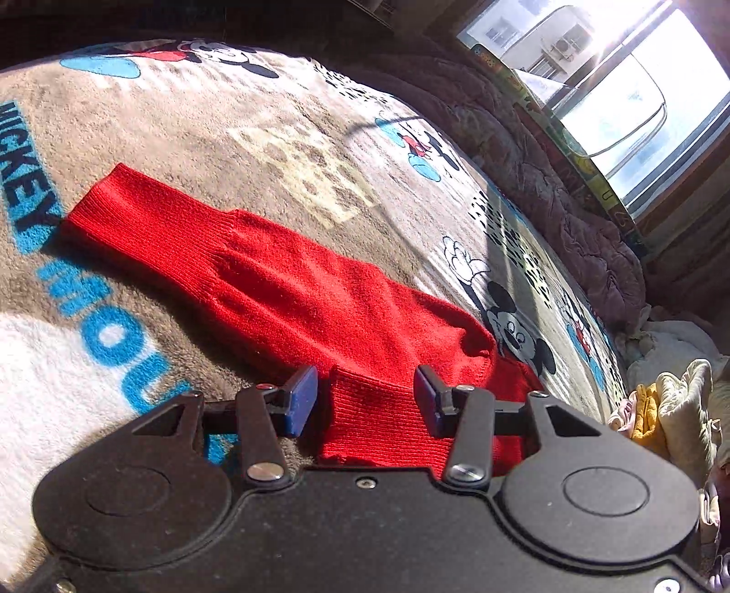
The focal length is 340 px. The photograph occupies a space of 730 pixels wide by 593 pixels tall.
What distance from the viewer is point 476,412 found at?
85 mm

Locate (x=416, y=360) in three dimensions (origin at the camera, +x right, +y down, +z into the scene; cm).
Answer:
(3.5, 4.7, 23.6)

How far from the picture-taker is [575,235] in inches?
48.89

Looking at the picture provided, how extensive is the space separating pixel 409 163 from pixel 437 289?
0.33m

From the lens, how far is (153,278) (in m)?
0.14

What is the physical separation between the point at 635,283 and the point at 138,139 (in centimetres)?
172.2

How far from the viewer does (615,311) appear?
3.814 feet

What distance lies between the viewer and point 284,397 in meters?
0.10

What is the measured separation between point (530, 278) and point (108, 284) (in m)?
0.70

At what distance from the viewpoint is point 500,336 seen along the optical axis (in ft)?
1.22

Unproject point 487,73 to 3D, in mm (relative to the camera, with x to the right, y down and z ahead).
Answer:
(562, -1026, 1268)

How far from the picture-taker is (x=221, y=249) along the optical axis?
0.576ft

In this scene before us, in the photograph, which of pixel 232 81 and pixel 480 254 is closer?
pixel 232 81

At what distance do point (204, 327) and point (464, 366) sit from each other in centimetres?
20.5

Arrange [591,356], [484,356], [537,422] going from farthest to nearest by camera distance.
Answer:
[591,356] > [484,356] > [537,422]

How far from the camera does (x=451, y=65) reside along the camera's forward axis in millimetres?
1205

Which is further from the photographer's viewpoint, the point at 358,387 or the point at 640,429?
the point at 640,429

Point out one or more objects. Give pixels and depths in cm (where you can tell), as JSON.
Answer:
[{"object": "crumpled purple quilt", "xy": [570, 205], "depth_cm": 130.0}, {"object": "Mickey Mouse blanket", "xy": [191, 136], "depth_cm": 23.2}, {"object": "ribbed cuff", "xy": [105, 205], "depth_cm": 13.0}, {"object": "bright window", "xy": [615, 82]}, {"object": "red knit sweater", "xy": [292, 292], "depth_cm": 19.2}]
